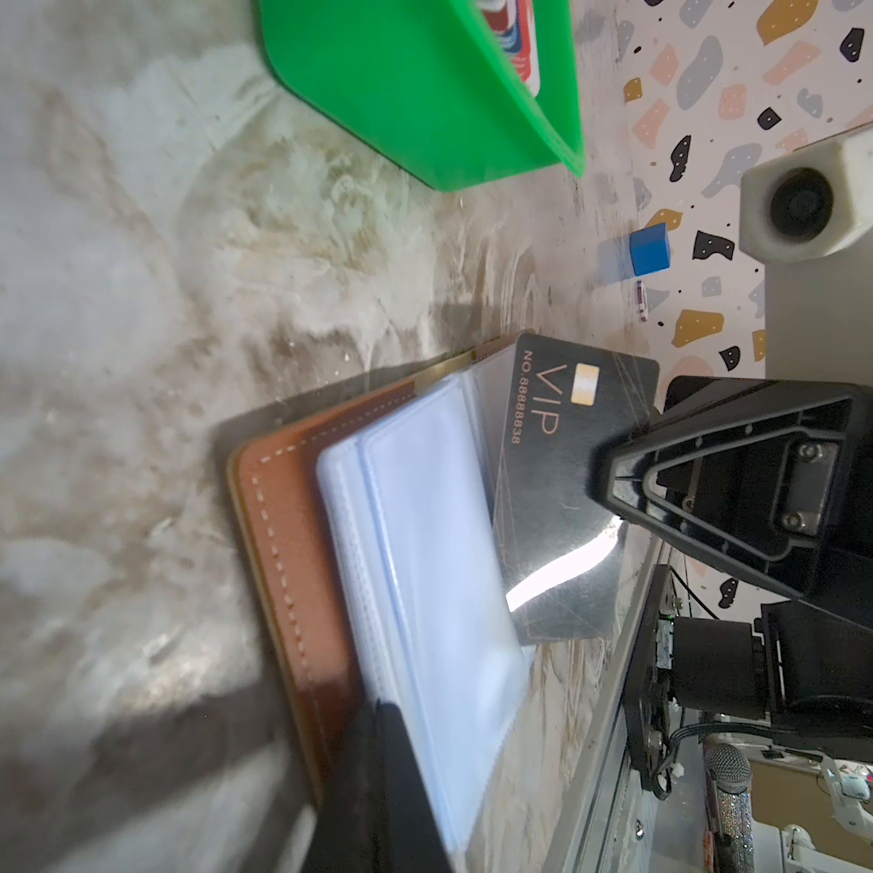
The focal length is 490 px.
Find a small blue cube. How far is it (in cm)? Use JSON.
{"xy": [651, 256], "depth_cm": 46.6}
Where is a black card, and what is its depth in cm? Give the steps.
Position in the image: (583, 392)
Opposite edges: (546, 640), (589, 346)
Size in pixels = √((589 − 546)² + (640 − 346)²) = 297 px
Actual size ≈ 8.5 cm
Distance = focal length × actual size ÷ size in pixels = 490 × 8.5 ÷ 297 = 14.0 cm
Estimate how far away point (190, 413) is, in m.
0.08
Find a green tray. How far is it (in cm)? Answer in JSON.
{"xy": [404, 68], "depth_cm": 9.4}
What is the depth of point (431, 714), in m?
0.10
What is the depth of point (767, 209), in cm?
16.7
